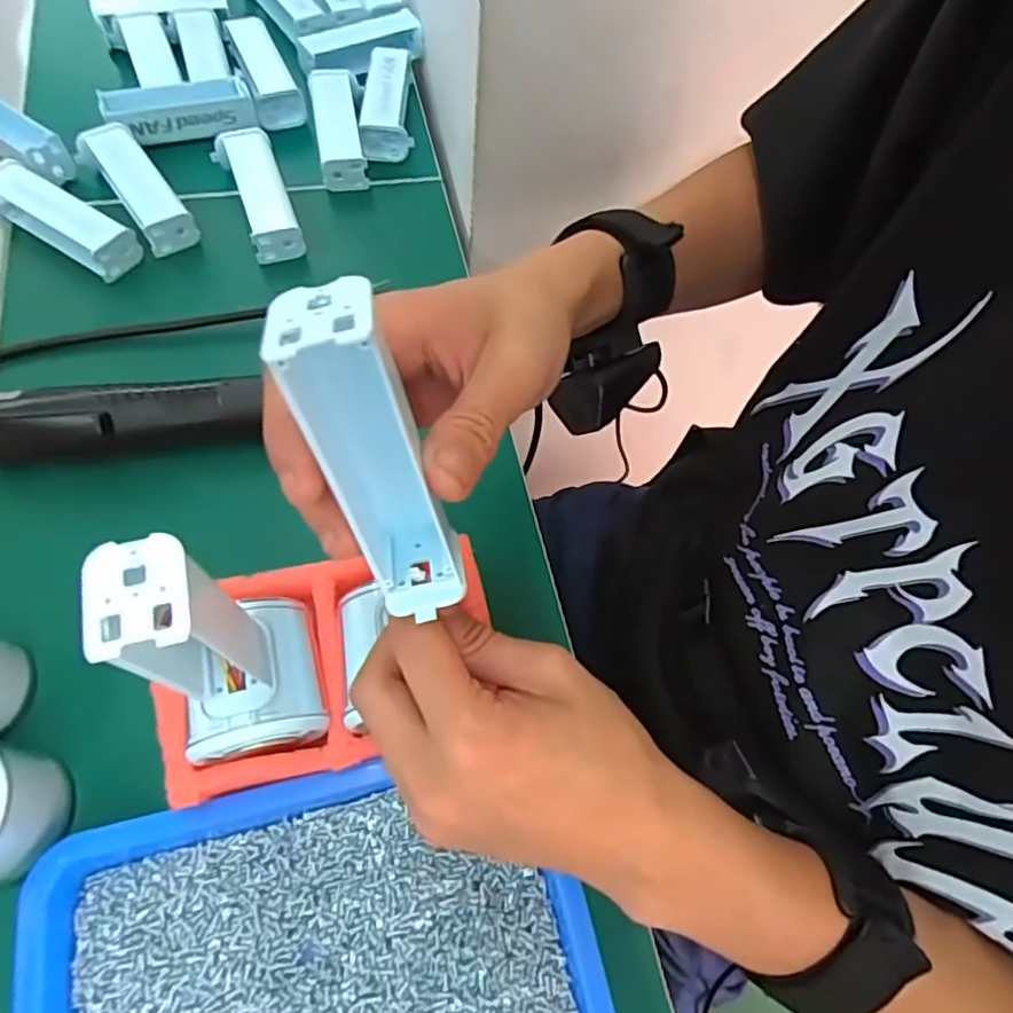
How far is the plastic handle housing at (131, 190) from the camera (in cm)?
44.0
